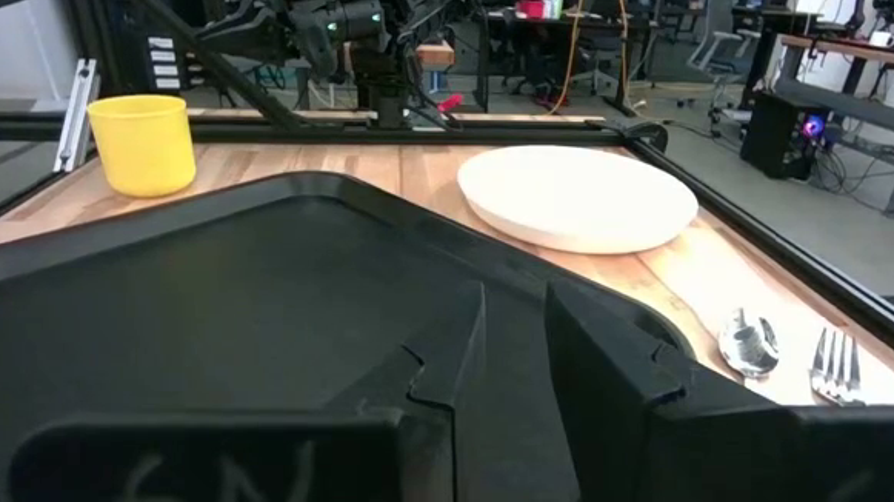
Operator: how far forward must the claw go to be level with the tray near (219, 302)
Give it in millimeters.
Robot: About 233 mm along the axis.
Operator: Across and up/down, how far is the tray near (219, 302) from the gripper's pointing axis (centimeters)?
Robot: Go 20.5 cm to the left and 13.1 cm down.
